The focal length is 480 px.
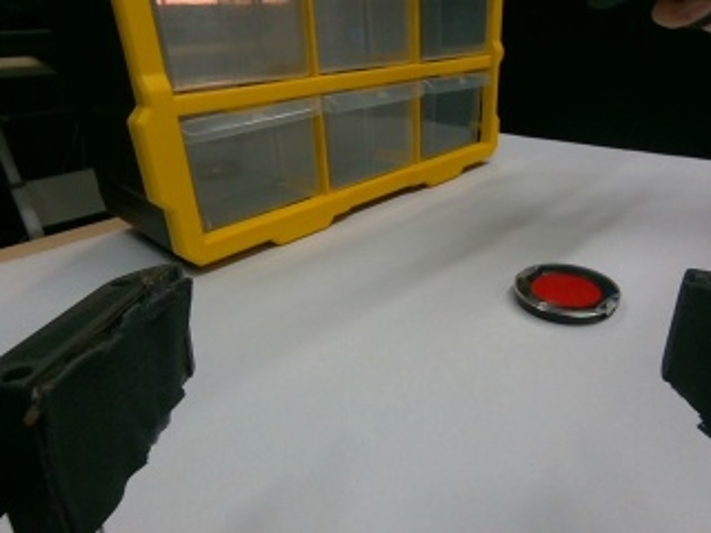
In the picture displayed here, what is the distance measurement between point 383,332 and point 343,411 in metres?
0.064

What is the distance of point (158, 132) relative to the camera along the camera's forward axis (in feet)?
0.989

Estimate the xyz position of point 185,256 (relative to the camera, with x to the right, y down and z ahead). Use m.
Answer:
(-0.117, -0.007, 0.340)

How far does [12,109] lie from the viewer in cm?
156.7

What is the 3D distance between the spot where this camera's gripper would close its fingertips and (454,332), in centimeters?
16.2

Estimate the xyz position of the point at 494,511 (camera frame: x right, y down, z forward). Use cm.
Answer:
(5.0, 8.7, 16.8)

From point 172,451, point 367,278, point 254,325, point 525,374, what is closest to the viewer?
point 172,451

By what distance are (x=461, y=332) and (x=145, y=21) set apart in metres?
0.253

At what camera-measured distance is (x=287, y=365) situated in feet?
0.824

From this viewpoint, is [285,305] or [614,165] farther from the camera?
[614,165]

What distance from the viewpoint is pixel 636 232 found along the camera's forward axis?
369 mm

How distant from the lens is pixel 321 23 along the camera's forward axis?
1.222ft

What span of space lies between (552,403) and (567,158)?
0.438 metres

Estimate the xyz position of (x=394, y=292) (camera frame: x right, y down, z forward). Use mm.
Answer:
(26, 17, 312)

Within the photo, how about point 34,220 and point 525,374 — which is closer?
point 525,374

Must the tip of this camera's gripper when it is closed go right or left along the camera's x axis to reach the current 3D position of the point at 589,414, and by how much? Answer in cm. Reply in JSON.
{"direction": "right", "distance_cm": 8.7}

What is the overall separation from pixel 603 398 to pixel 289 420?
142mm

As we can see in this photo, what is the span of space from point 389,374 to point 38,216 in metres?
1.667

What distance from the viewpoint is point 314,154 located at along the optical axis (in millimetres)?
401

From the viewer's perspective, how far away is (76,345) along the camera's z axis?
68 mm

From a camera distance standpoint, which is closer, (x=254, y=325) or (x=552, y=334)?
(x=552, y=334)

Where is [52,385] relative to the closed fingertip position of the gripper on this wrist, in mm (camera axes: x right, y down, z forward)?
(-53, 7, -53)

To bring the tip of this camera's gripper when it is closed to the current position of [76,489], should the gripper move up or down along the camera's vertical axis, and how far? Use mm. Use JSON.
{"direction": "down", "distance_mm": 21}

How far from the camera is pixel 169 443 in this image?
0.210 m

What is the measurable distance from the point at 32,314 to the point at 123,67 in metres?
0.166

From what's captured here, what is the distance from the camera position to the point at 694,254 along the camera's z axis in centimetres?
33.0

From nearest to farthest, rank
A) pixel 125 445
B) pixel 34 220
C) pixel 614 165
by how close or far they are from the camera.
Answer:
pixel 125 445 < pixel 614 165 < pixel 34 220
